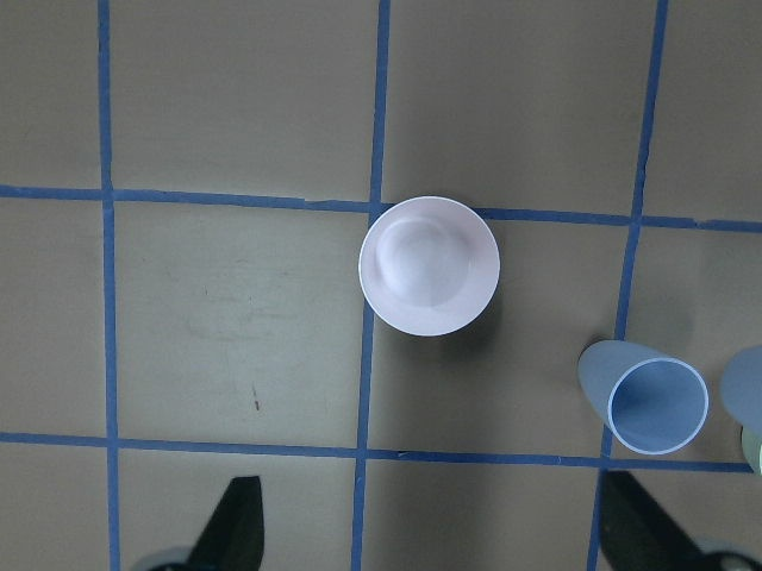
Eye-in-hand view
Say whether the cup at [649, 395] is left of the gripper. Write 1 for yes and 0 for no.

0

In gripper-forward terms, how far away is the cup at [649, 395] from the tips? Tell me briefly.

Something like 30.9 cm.

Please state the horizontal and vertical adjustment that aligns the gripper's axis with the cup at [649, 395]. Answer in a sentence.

Move the gripper 21.6 cm to the right and 6.9 cm down.

